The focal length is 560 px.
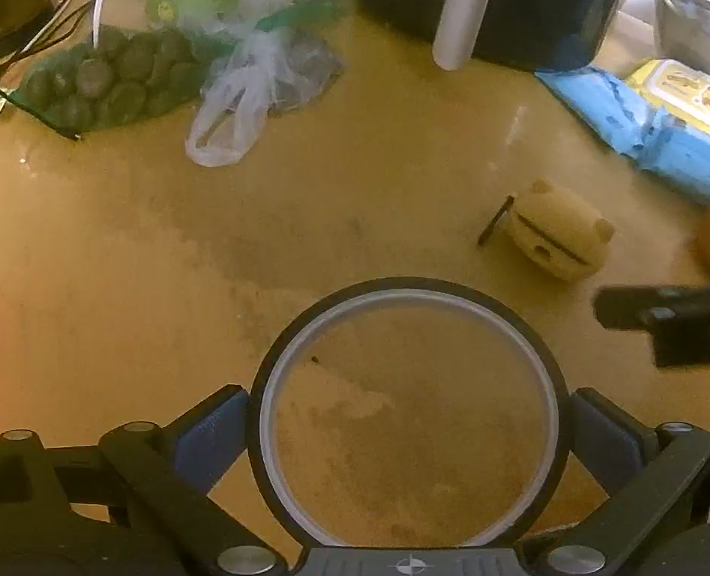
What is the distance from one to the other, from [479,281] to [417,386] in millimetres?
85

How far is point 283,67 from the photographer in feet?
1.35

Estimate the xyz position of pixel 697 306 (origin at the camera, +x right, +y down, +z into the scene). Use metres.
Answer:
(0.112, 0.007, 0.159)

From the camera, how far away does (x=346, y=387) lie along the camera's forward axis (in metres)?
0.30

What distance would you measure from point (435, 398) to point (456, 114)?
0.813 ft

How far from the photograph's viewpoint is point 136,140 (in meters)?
0.38

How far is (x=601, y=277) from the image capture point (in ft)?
1.17

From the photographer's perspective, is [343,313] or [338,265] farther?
[338,265]

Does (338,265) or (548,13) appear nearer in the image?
(338,265)

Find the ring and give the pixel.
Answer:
[411,293]

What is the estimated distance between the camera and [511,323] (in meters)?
0.15

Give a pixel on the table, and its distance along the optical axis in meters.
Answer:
(115, 278), 0.318 meters

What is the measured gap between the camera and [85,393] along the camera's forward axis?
0.905 feet

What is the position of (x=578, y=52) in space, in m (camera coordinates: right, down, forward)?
(0.211, -0.227, 0.469)

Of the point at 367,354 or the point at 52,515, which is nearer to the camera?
the point at 52,515

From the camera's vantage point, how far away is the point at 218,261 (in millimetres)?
333

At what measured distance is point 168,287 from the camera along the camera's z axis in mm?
319

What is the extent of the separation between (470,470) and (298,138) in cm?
26.0

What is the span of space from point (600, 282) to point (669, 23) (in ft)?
1.09
